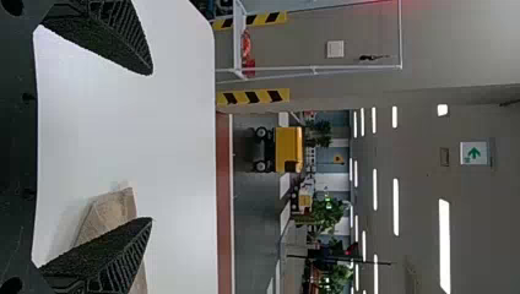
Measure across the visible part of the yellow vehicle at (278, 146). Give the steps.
Actual size ≈ 69.4 cm
Opposite edges: (278, 128), (278, 172)
Size in the image = 172 − 128 = 44 px
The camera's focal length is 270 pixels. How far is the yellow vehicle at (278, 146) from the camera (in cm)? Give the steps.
Distance from the camera = focal length × actual size ÷ size in the image = 270 × 69.4 ÷ 44 = 425.9 cm
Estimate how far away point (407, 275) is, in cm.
521.9
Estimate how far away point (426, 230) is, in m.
4.305
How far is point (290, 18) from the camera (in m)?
2.100
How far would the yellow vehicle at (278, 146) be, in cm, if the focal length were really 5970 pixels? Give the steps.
Distance from the camera = focal length × actual size ÷ size in the image = 5970 × 69.4 ÷ 44 = 9416.3 cm
